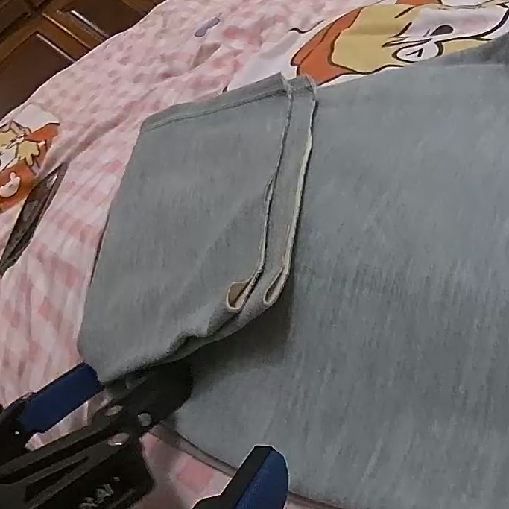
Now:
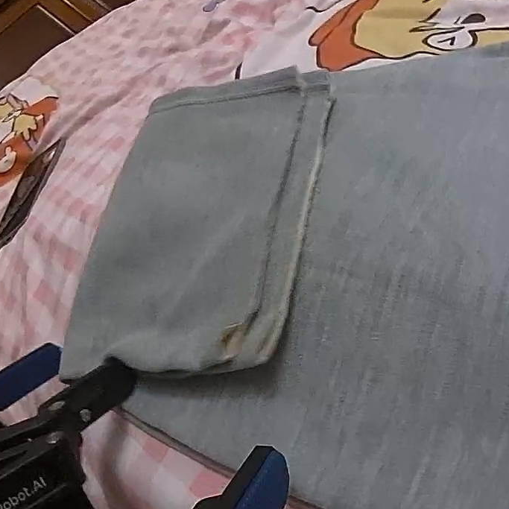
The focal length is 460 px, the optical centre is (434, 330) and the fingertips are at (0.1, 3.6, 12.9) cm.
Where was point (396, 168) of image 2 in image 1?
[356, 175]
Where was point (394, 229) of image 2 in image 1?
[351, 231]
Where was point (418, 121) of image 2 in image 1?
[378, 130]
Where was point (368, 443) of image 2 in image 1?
[330, 430]
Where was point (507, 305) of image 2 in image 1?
[451, 293]
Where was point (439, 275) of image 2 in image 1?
[389, 270]
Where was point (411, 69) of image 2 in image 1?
[375, 82]
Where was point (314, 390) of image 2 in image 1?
[281, 382]
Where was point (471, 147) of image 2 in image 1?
[426, 151]
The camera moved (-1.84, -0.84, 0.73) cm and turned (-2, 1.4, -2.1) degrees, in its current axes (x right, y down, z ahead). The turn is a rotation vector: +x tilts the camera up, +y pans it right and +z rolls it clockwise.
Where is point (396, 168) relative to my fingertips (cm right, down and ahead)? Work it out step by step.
Same point in image 1: (356, 175)
Lens distortion: small
With the camera's turn undone = (356, 175) rotated by (2, -1.4, 2.1) degrees = (349, 153)
Disparity in x = 349 - 396 = -47 px
Pixels from centre = 349 - 434 = -85 px
Depth = (focal length × move right - pixels from centre × move ahead) / disparity = (460 × (-1.84) - (-85) × 0.73) / (-47) = (-846.4 - (-62.05)) / (-47) = -784.35 / (-47) = 16.7 cm
Right of the camera ≈ -1.5 cm
Down from the camera ≈ -6.2 cm
From the fingertips = (right, down, depth) - fingertips = (-1.5, -6.2, 16.7) - (0.1, 3.6, 12.9) = (-1.6, -9.8, 3.8) cm
Is that point where the fingertips would close? no
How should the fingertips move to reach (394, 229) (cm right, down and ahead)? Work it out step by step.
Same point in image 1: (351, 231)
Lens distortion: small
With the camera's turn undone = (351, 231) rotated by (2, -1.4, 2.1) degrees = (343, 210)
Disparity in x = 343 - 394 = -51 px
Pixels from centre = 343 - 434 = -91 px
Depth = (focal length × move right - pixels from centre × move ahead) / disparity = (460 × (-1.84) - (-91) × 0.73) / (-51) = (-846.4 - (-66.43)) / (-51) = -779.97 / (-51) = 15.3 cm
Right of the camera = (x - centre x) × depth / focal length = (394 - 434) × 15.3 / 460 = -1.3 cm
Down from the camera = (y - centre y) × depth / focal length = (229 - 330) × 15.3 / 460 = -3.4 cm
From the fingertips = (right, down, depth) - fingertips = (-1.3, -3.4, 15.3) - (0.1, 3.6, 12.9) = (-1.4, -7.0, 2.4) cm
Is that point where the fingertips would close? no
